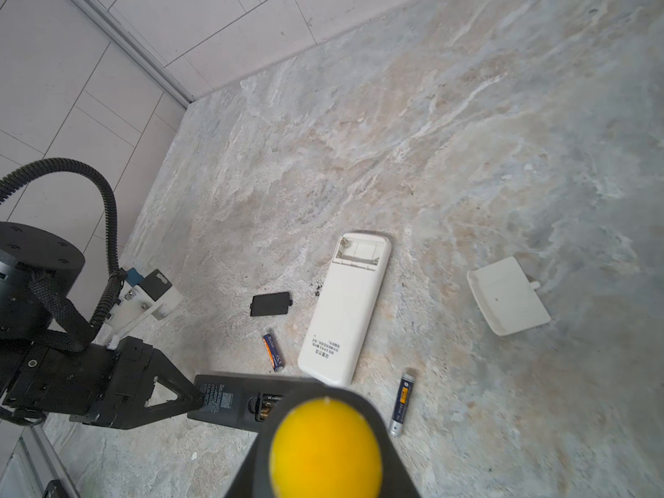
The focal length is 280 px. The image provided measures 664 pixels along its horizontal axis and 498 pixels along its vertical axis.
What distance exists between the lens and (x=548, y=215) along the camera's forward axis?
0.726 feet

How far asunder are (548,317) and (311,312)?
19.1cm

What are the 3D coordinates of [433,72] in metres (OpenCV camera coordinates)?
(0.112, -0.183, 0.335)

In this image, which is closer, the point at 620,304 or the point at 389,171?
the point at 620,304

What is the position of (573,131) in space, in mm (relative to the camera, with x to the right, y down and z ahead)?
(187, -85, 238)

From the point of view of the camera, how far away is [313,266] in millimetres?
308

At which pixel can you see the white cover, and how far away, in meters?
(506,295), 0.210 meters

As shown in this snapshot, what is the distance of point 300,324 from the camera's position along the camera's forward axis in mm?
286

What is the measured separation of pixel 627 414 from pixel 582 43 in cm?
27.2

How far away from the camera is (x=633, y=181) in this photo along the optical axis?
0.677 feet

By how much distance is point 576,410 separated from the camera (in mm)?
171

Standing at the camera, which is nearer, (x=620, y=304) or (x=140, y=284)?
(x=620, y=304)

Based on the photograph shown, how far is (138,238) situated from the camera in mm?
553

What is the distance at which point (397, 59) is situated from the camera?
1.224 feet

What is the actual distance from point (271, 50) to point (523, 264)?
1.851 ft

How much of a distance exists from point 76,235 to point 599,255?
0.80 metres

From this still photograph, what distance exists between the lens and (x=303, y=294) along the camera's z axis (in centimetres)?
29.9

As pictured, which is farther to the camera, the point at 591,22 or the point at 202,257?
the point at 202,257
